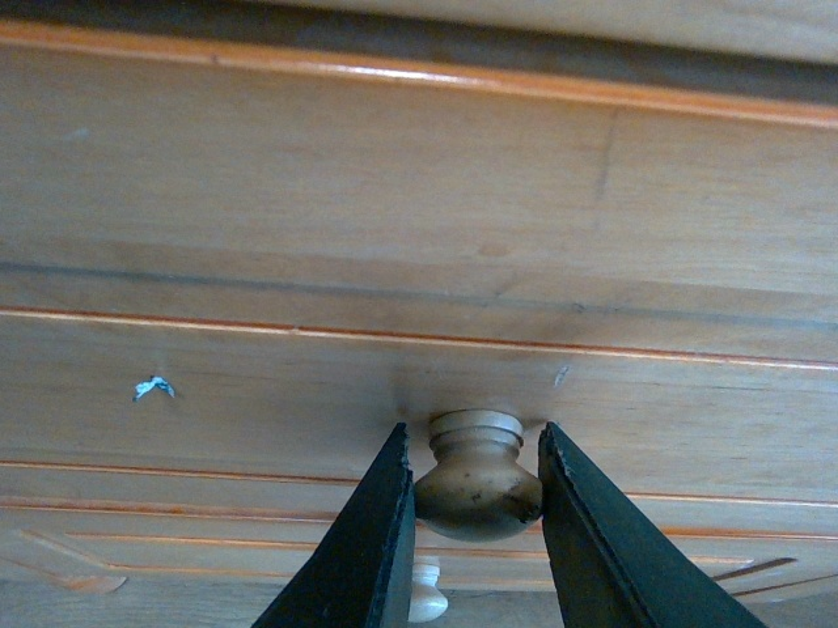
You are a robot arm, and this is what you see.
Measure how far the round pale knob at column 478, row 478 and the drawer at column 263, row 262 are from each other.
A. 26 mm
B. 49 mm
B.
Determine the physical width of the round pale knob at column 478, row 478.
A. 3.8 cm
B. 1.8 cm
B.
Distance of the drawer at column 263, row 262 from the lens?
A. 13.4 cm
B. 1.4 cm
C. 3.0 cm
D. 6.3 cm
D.
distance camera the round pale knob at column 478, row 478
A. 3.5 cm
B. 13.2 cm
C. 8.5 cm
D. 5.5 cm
C.
